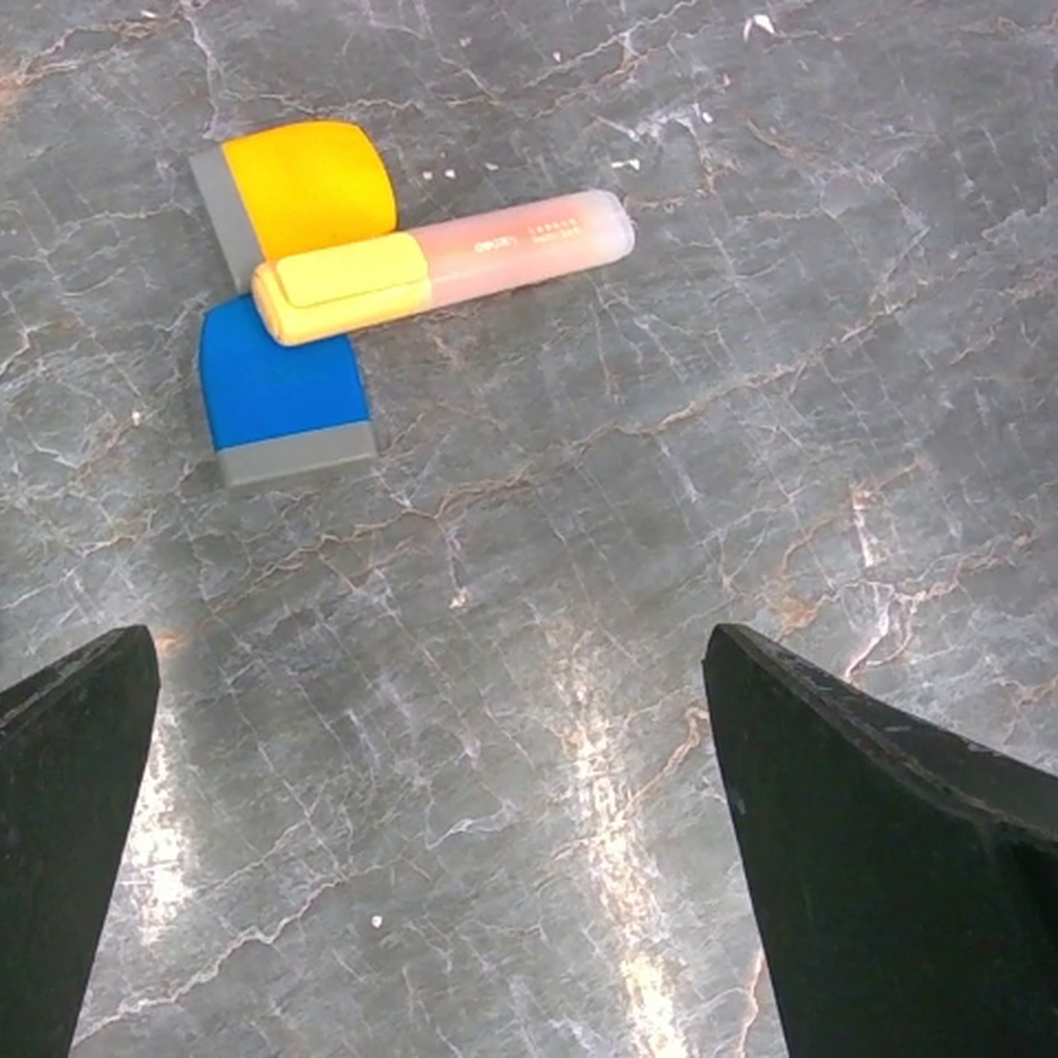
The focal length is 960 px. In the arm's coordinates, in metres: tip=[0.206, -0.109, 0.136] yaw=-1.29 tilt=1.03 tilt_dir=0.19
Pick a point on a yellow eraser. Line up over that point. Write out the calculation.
Yellow eraser: pixel (307, 188)
Going straight down, the gripper lands at: (368, 660)
Gap right in the picture ~ -0.020 m
Gap up in the picture ~ 0.130 m
Picture right, in the arm's axes = (cos(yaw), sin(yaw)) = (cos(-1.29), sin(-1.29)) = (0.277, -0.961)
Picture up, in the arm's axes = (-sin(yaw), cos(yaw)) = (0.961, 0.277)
Move = gap right * picture right + gap up * picture up = -0.020 * (0.277, -0.961) + 0.130 * (0.961, 0.277) = (0.119, 0.055) m
Goal = tip + move = (0.206, -0.109) + (0.119, 0.055) = (0.325, -0.054) m
Distance to move = sqrt(0.119**2 + 0.055**2) = 0.131 m
Lined up before the move (within 0.02 m)? 0.131 >= 0.02, so no
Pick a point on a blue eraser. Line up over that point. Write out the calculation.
Blue eraser: pixel (285, 386)
Going straight down, the gripper lands at: (368, 660)
Gap right in the picture ~ -0.025 m
Gap up in the picture ~ 0.073 m
Picture right, in the arm's axes = (cos(yaw), sin(yaw)) = (cos(-1.29), sin(-1.29)) = (0.277, -0.961)
Picture up, in the arm's axes = (-sin(yaw), cos(yaw)) = (0.961, 0.277)
Move = gap right * picture right + gap up * picture up = -0.025 * (0.277, -0.961) + 0.073 * (0.961, 0.277) = (0.063, 0.044) m
Goal = tip + move = (0.206, -0.109) + (0.063, 0.044) = (0.269, -0.065) m
Distance to move = sqrt(0.063**2 + 0.044**2) = 0.077 m
Lined up before the move (within 0.02 m)? 0.077 >= 0.02, so no
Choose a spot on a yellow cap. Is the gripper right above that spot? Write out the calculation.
Yellow cap: pixel (353, 281)
Going straight down, the gripper lands at: (368, 660)
Gap right in the picture ~ -0.008 m
Gap up in the picture ~ 0.098 m
Picture right, in the arm's axes = (cos(yaw), sin(yaw)) = (cos(-1.29), sin(-1.29)) = (0.277, -0.961)
Picture up, in the arm's axes = (-sin(yaw), cos(yaw)) = (0.961, 0.277)
Move = gap right * picture right + gap up * picture up = -0.008 * (0.277, -0.961) + 0.098 * (0.961, 0.277) = (0.092, 0.035) m
Goal = tip + move = (0.206, -0.109) + (0.092, 0.035) = (0.298, -0.074) m
Distance to move = sqrt(0.092**2 + 0.035**2) = 0.098 m
Lined up (within 0.02 m)? 0.098 >= 0.02, so no
